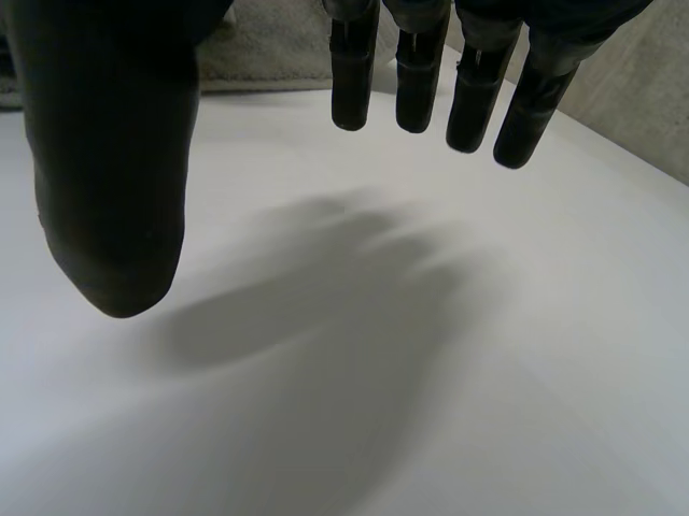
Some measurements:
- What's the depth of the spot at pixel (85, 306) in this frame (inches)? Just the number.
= 8.3
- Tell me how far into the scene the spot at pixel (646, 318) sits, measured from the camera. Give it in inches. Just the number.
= 12.1
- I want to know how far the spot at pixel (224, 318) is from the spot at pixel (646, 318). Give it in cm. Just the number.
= 29.6
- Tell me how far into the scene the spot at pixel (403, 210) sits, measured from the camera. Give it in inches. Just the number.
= 12.9
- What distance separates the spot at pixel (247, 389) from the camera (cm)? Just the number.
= 19.9
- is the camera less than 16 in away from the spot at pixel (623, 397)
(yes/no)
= Yes.
